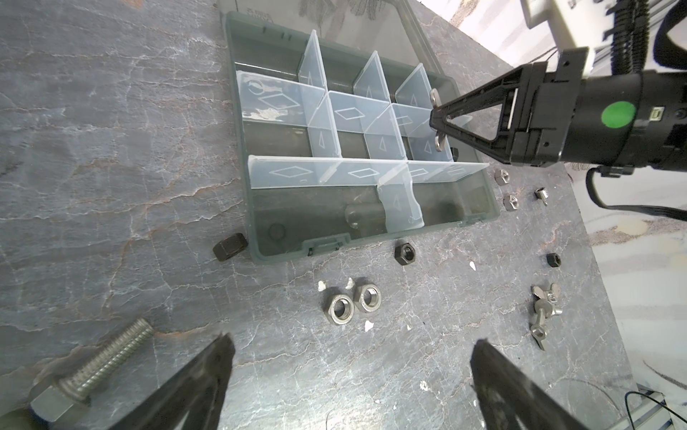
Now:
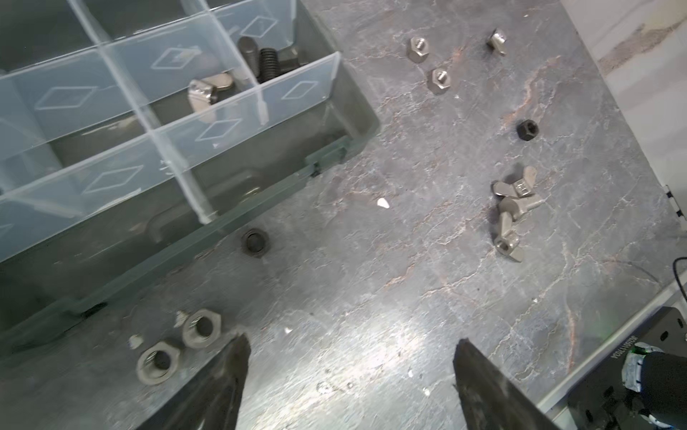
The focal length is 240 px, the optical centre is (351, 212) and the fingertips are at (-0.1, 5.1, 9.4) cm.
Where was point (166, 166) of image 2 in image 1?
[380, 177]
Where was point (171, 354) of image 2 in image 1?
[351, 307]
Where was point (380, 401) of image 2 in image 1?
[454, 416]
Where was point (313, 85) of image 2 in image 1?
[461, 172]
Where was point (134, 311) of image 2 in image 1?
[325, 264]
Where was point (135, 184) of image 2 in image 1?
[363, 179]
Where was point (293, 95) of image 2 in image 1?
[451, 172]
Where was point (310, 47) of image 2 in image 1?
[458, 148]
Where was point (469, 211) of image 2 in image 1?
[518, 298]
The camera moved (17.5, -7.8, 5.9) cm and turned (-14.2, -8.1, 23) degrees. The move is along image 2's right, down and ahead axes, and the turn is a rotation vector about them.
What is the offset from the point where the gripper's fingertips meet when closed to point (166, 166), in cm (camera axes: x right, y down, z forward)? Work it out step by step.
In image 1: (380, 177)
Lens distortion: small
Corrected for the turn = (380, 177) rotated by (14.2, 8.1, -23) degrees = (388, 96)
Shift in x = 388 - 166 = 222 px
Pixels from centre = 388 - 351 = 37 px
Depth = (focal length * move right - pixels from centre * move ahead) / shift = (240 * 17.5 - 37 * 5.9) / 222 = (4200 - 218.3) / 222 = 3981.7 / 222 = 17.9 cm
Right of the camera: about -13.8 cm
Down from the camera: about -3.2 cm
Offset = (right, down, depth) - fingertips = (-13.8, -3.2, 17.9) - (-0.1, 5.1, 9.4) = (-13.7, -8.3, 8.5) cm
Between the fingers? no
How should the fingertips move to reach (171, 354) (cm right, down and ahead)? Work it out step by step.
In image 1: (351, 307)
Lens distortion: small
Corrected for the turn = (351, 307) rotated by (14.2, 8.1, -23) degrees = (408, 232)
Shift in x = 408 - 171 = 237 px
Pixels from centre = 408 - 351 = 57 px
Depth = (focal length * move right - pixels from centre * move ahead) / shift = (240 * 17.5 - 57 * 5.9) / 237 = (4200 - 336.3) / 237 = 3863.7 / 237 = 16.3 cm
Right of the camera: about -12.3 cm
Down from the camera: about 9.0 cm
Offset = (right, down, depth) - fingertips = (-12.3, 9.0, 16.3) - (-0.1, 5.1, 9.4) = (-12.2, 3.9, 6.9) cm
Between the fingers? no
